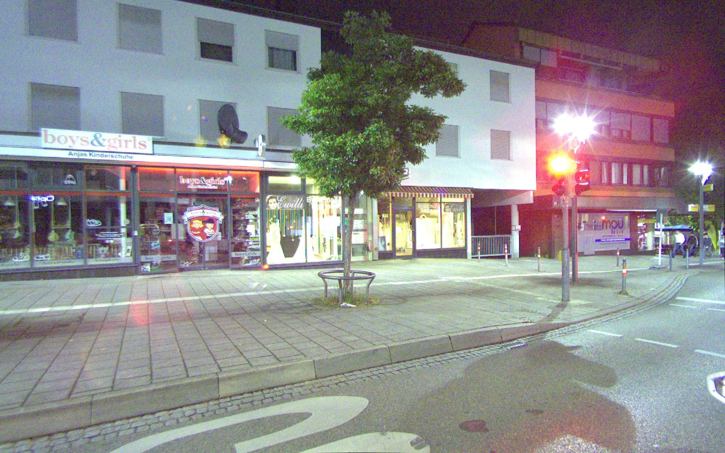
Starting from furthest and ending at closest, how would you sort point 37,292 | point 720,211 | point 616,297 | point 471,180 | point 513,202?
point 720,211, point 513,202, point 471,180, point 616,297, point 37,292

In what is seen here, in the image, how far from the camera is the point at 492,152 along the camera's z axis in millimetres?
19270

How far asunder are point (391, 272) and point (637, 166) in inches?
928

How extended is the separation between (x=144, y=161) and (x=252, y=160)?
2.88 metres

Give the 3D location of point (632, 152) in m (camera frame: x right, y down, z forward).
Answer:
(17.94, -4.93, 24.95)

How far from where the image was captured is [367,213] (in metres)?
17.2

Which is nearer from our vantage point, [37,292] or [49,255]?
[37,292]

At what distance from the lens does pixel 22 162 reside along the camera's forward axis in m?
9.83

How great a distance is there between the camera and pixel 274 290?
27.3ft

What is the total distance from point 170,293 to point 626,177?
2824 centimetres

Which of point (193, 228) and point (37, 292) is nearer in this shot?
point (37, 292)

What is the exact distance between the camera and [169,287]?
8.34 meters

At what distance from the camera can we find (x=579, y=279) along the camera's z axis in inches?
458

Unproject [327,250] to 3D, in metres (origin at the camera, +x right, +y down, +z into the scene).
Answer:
(-1.46, 0.81, 14.52)

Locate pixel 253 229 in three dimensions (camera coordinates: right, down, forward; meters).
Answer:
(-3.71, 0.01, 12.36)

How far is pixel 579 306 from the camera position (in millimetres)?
7615

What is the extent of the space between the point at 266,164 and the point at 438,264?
7.20 m

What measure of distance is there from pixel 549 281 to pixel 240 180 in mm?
11380

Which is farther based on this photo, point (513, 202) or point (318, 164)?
point (513, 202)

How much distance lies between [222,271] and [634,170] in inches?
1096

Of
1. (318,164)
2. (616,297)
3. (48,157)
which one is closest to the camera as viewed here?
(318,164)

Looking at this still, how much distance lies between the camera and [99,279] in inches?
356

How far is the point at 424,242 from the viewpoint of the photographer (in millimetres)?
18818
